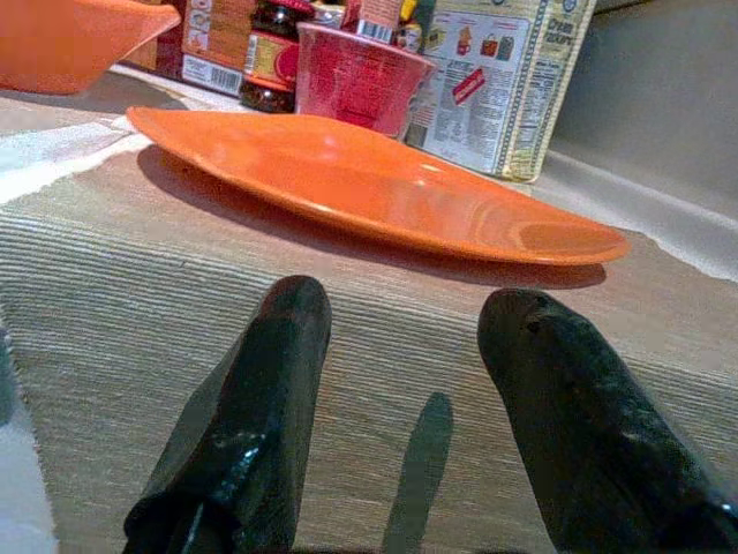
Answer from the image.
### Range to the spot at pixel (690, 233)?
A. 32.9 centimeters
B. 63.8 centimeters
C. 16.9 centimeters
A.

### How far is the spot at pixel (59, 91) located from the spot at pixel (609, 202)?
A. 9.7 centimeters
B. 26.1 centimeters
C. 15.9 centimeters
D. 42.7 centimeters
D.

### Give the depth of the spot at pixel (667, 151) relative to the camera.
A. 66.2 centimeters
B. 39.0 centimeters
B.

